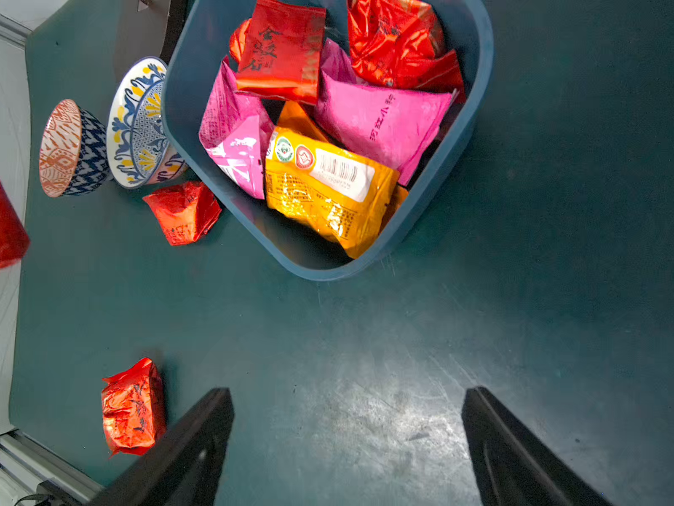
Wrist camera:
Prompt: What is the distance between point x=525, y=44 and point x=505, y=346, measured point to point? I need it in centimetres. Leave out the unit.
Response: 18.3

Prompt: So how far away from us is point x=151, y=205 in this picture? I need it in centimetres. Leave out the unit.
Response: 30.2

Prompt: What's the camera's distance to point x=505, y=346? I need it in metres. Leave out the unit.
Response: 0.180

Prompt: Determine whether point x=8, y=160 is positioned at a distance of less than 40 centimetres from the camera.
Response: no

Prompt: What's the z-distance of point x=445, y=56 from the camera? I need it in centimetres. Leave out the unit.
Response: 15.8

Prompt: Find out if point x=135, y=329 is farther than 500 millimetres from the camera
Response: no

